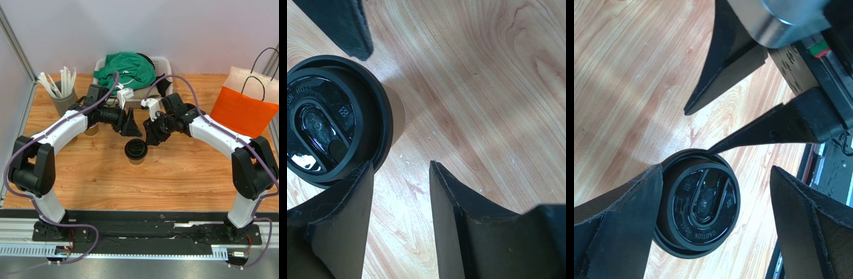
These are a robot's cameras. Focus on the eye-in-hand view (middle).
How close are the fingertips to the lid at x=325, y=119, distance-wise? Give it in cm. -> 5.3 cm
